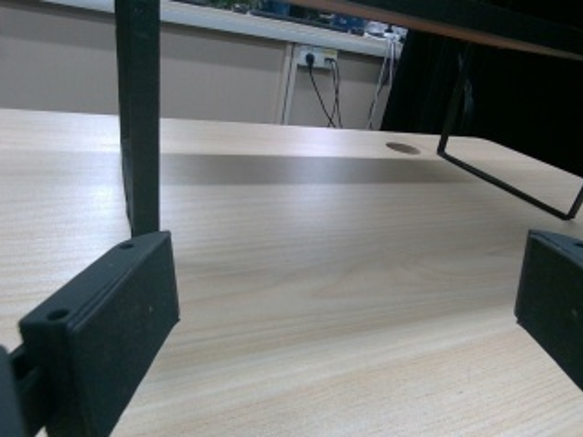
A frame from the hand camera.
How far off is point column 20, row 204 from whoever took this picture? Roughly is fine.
Estimated at 0.31 m.

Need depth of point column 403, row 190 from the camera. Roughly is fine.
0.44 m.

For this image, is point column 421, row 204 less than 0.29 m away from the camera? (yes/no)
No.

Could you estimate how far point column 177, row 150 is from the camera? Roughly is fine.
Somewhere near 0.46 m.

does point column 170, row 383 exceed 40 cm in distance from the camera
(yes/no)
No.

